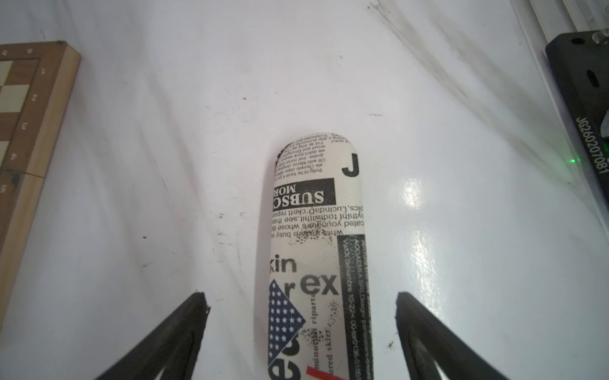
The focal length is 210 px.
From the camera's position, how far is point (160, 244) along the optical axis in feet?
0.527

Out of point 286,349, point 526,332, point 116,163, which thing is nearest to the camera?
point 286,349

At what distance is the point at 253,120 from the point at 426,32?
0.178 m

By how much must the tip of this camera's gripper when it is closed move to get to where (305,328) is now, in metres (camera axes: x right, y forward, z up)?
(0.002, 0.015, -0.019)

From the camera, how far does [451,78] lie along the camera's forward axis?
18.6 cm

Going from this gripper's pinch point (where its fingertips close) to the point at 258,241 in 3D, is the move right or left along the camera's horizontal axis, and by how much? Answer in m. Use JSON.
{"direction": "left", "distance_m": 0.032}

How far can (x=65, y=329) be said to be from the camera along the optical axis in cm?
14.9

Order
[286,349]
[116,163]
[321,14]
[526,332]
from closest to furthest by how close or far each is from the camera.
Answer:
[286,349], [526,332], [116,163], [321,14]

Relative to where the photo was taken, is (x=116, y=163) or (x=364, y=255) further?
(x=116, y=163)

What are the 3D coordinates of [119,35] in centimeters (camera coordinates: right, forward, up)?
(-18.1, 21.2, 14.0)

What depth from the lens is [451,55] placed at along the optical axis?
192 mm

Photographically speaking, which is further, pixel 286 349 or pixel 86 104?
pixel 86 104

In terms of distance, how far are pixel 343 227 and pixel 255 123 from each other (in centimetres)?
11.2

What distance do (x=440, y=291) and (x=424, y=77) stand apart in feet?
0.534

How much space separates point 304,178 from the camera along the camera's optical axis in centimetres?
13.2

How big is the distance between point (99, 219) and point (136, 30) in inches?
6.98

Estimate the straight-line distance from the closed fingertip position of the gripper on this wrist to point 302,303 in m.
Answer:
0.020

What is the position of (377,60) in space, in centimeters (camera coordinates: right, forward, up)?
(6.8, 19.3, 10.6)

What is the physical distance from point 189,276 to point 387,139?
0.180 m

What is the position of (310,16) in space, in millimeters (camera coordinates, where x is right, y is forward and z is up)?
(8, 208, 154)

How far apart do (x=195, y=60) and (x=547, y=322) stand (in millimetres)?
329

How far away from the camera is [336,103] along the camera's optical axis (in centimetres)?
18.4

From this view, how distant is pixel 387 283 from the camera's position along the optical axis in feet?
0.488

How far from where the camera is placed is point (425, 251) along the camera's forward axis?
0.500ft

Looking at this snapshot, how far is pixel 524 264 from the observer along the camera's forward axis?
0.147 metres

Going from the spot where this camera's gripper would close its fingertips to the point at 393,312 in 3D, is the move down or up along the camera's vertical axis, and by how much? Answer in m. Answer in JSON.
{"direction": "down", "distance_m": 0.030}

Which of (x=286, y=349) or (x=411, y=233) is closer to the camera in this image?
(x=286, y=349)
